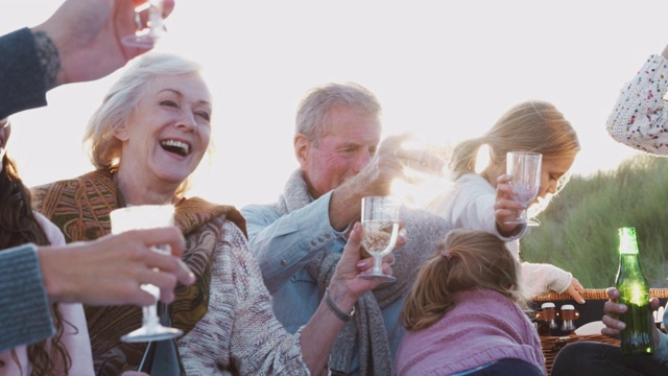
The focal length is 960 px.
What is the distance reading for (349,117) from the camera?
4.71 m

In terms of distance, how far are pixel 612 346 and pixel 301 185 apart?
1616 mm

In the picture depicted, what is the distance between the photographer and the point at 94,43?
2146 millimetres

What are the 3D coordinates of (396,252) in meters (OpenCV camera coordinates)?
(0.29, 0.30, 4.54)

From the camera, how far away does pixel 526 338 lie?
4055 mm

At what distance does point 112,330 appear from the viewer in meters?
3.29

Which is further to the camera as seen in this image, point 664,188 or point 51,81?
point 664,188

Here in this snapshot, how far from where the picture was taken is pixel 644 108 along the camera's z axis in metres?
3.89

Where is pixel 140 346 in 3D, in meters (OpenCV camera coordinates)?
(-0.66, 0.54, 3.29)

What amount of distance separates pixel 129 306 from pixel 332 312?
749mm

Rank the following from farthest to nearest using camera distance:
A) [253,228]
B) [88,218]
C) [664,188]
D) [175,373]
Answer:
[664,188] > [253,228] > [88,218] > [175,373]

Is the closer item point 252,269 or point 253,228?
point 252,269

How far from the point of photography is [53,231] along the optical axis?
286 cm

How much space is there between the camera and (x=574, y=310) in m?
4.58

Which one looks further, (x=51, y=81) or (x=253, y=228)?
(x=253, y=228)

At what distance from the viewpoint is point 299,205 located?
4.56 metres

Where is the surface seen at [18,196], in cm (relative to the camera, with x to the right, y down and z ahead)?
(-86, 2, 263)

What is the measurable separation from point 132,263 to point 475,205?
2.85 metres

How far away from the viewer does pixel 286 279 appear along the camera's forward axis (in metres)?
4.14

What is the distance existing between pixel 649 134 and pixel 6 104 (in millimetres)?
2791

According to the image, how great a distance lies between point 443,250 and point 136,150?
1432mm

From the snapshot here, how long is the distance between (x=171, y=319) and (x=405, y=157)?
3.38ft

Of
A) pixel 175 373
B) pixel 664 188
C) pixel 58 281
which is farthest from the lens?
pixel 664 188
